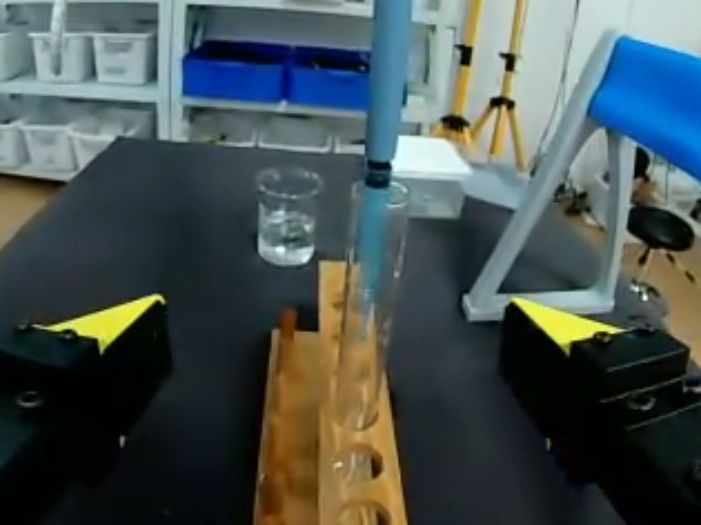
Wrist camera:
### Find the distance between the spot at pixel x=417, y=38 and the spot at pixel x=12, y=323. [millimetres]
2252

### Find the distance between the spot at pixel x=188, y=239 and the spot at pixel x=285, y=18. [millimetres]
1988

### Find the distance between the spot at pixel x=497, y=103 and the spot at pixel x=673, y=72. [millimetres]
1839

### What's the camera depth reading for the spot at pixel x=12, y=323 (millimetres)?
327

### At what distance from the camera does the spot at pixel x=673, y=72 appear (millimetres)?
232

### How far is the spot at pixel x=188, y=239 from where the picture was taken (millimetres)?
489

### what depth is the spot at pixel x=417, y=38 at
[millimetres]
2141

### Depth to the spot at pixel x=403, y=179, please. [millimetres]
554

